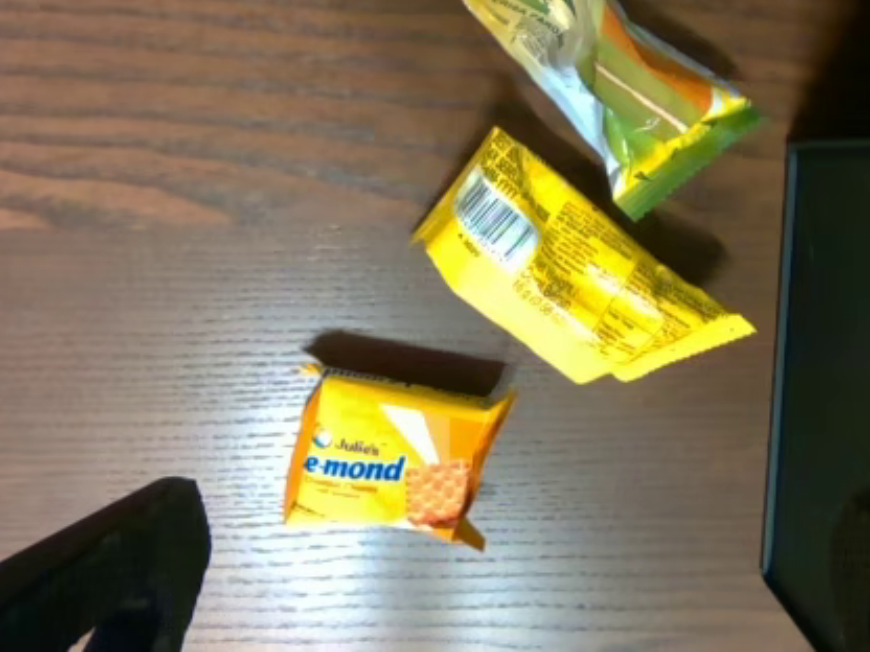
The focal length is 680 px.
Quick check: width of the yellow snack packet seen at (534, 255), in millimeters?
49 millimeters
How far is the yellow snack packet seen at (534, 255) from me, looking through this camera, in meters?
0.215 meters
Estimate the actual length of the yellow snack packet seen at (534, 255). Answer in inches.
3.7 inches
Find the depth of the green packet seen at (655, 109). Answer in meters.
0.208 meters
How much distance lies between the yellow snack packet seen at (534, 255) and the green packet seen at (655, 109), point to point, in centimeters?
5.8 centimeters
